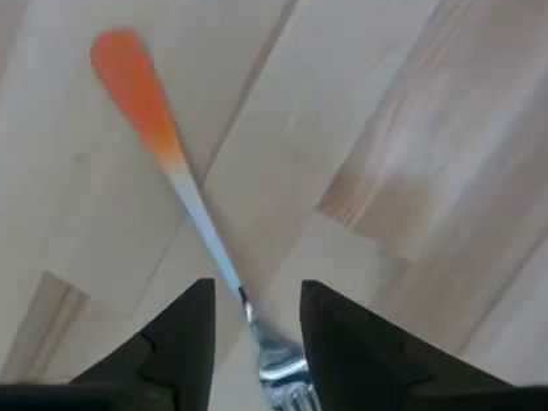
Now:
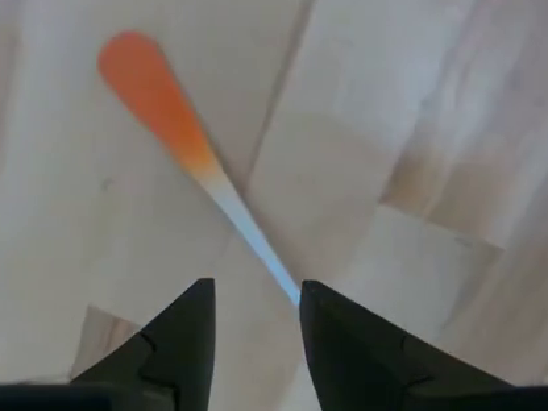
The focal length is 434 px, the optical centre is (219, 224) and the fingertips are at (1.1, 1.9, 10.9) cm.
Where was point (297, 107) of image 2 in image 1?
[257, 117]
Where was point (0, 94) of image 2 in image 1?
out of view
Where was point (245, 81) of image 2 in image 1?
[216, 86]
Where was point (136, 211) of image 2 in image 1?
[102, 190]
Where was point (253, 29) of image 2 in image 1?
[229, 42]
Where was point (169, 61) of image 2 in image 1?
[152, 59]
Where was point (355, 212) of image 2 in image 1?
[293, 216]
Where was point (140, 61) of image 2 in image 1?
[127, 55]
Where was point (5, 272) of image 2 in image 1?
out of view
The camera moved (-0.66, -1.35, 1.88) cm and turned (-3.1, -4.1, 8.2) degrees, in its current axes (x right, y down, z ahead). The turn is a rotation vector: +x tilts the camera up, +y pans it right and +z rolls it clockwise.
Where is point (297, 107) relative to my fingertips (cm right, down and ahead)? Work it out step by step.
Match in image 1: (257, 117)
Lens distortion: small
Corrected for the turn = (257, 117) rotated by (3.1, 4.1, -8.2) degrees = (271, 84)
Parallax in x = 271 - 297 = -26 px
Pixels from centre = 271 - 219 = 52 px
Depth = (focal length * move right - pixels from centre * move ahead) / parallax = (434 * (-0.66) - 52 * 1.88) / (-26) = (-286.44 - 97.76) / (-26) = -384.2 / (-26) = 14.8 cm
Right of the camera = (x - centre x) * depth / focal length = (297 - 219) * 14.8 / 434 = 2.7 cm
Down from the camera = (y - centre y) * depth / focal length = (107 - 224) * 14.8 / 434 = -4.0 cm
From the fingertips = (right, down, depth) - fingertips = (2.7, -4.0, 14.8) - (1.1, 1.9, 10.9) = (1.6, -5.9, 3.9) cm
Between the fingers? no
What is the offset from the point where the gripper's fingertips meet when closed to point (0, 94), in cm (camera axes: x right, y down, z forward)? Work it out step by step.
Match in image 1: out of view, so can't triangulate
Depth by eye ≈ 16.0 cm
Right of the camera ≈ -8.2 cm
Down from the camera ≈ -4.9 cm
From the fingertips = (right, down, depth) - fingertips = (-8.2, -4.9, 16.0) - (1.1, 1.9, 10.9) = (-9.3, -6.8, 5.1) cm
Between the fingers? no
